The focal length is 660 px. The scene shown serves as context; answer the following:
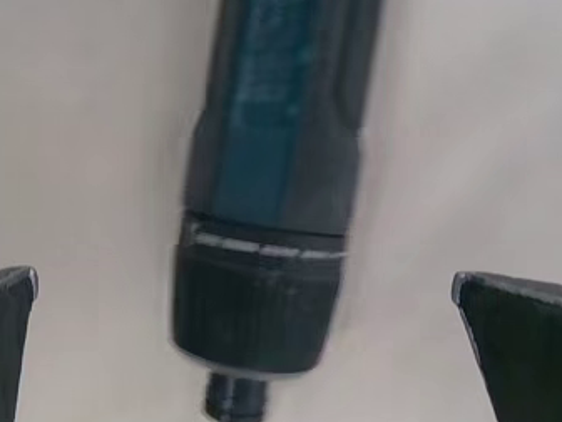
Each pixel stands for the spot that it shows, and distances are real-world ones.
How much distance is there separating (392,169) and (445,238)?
22 millimetres

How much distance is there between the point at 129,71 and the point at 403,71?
0.227 ft

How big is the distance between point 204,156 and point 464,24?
0.074m

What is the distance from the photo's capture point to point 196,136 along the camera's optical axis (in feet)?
0.485

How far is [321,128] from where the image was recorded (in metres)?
0.143

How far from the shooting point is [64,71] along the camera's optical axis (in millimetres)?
166

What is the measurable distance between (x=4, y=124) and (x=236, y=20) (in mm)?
70

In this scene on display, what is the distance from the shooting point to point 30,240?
168 mm

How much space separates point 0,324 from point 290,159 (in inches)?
2.90

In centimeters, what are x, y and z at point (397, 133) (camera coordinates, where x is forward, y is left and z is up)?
(17.0, -2.9, 1.9)

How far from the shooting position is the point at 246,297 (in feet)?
0.464

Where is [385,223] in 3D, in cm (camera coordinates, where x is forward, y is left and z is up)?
(17.0, -2.6, -0.3)

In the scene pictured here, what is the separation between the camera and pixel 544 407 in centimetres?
8.5

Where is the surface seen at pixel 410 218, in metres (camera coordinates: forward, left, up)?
(0.170, -0.032, -0.002)

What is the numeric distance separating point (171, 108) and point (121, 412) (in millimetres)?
81

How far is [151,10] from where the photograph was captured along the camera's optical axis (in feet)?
0.542

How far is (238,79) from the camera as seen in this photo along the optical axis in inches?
5.54

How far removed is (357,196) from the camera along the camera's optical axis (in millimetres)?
170
